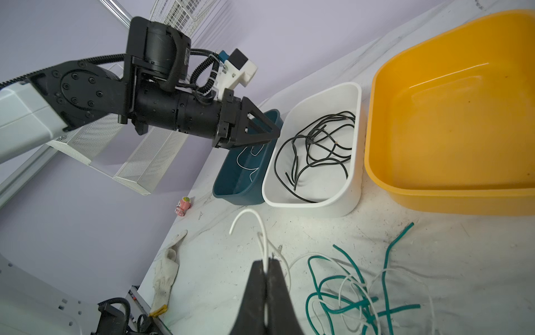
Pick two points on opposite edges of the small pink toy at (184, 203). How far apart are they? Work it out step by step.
Physical size ~ 6.5 cm
Edges: (177, 214), (189, 198)
Size in the image = sqrt((189 - 177)**2 + (214 - 198)**2) = 20 px
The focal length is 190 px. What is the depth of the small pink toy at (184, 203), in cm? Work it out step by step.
Distance = focal length * physical size / size in the image = 190 * 6.5 / 20 = 61.8 cm
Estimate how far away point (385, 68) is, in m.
0.310
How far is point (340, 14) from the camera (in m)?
0.495
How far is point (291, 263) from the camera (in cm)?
29.8
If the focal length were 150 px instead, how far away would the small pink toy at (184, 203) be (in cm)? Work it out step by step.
Distance = focal length * physical size / size in the image = 150 * 6.5 / 20 = 48.8 cm
